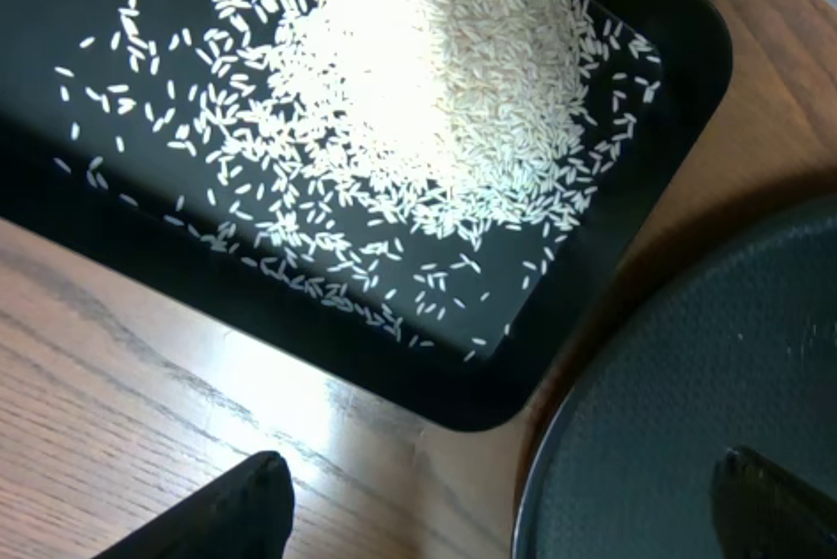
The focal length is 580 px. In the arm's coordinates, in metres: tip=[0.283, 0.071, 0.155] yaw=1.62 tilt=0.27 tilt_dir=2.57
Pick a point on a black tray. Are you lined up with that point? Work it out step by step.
Black tray: at (16, 7)
Where the gripper would land: (441, 267)
Error right in the image ≈ -0.152 m
Error up in the image ≈ 0.101 m
Image right, in the arm's axes = (cos(yaw), sin(yaw)) = (cos(1.62), sin(1.62)) = (-0.049, 0.999)
Image up, in the arm's axes = (-sin(yaw), cos(yaw)) = (-0.999, -0.049)
Move = error right × image right + error up × image up = -0.152 × (-0.049, 0.999) + 0.101 × (-0.999, -0.049) = (-0.093, -0.157) m
Goal = tip + move = (0.283, 0.071) + (-0.093, -0.157) = (0.190, -0.086) m
Distance to move = √((-0.093)² + (-0.157)²) = 0.182 m
Lined up (within 0.02 m)? 0.182 ≥ 0.02, so no
